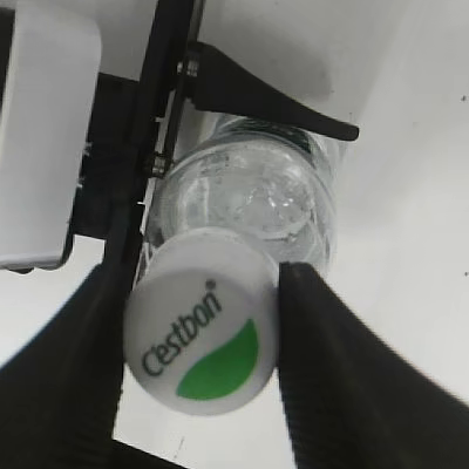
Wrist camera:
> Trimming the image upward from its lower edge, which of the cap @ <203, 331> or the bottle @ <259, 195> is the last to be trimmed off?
the bottle
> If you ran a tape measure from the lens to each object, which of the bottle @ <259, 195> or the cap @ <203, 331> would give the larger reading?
the bottle
